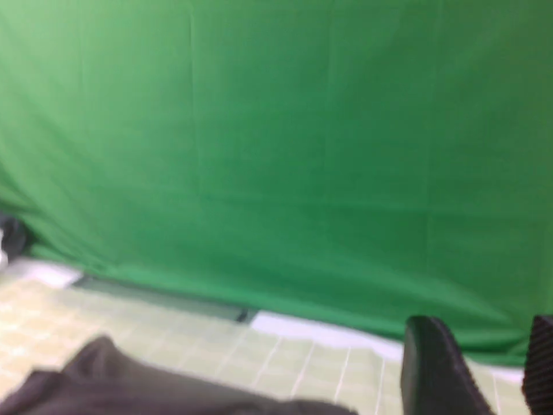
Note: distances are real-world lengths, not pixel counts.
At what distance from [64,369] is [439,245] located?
478 millimetres

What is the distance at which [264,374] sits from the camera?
62.6 cm

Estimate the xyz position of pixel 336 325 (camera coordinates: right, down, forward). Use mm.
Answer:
(86, 169, 744)

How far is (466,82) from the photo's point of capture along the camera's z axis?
0.637m

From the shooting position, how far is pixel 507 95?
24.52 inches

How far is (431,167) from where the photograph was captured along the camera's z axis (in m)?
0.674

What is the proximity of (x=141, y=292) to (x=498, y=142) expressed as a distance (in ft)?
1.812

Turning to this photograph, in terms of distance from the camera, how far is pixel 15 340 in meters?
0.677

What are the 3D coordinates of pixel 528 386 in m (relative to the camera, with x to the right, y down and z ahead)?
(0.054, 0.038, 0.109)

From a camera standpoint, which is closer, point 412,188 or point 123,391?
point 123,391

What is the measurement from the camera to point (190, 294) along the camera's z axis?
804 mm

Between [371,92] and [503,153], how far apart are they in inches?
7.22

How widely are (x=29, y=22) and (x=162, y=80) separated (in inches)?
10.10

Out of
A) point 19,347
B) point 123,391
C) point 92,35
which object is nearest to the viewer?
point 123,391

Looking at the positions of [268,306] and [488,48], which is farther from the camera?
[268,306]

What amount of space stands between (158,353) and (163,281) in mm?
187

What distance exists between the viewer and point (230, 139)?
2.521 feet

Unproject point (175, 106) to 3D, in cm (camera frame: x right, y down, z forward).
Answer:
(-15.1, -15.0, 79.2)

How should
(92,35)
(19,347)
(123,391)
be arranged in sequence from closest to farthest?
(123,391)
(19,347)
(92,35)

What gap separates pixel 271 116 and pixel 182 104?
143 millimetres

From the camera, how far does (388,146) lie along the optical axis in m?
0.688

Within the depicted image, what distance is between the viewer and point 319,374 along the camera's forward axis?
2.091 ft

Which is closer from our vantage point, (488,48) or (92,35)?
(488,48)
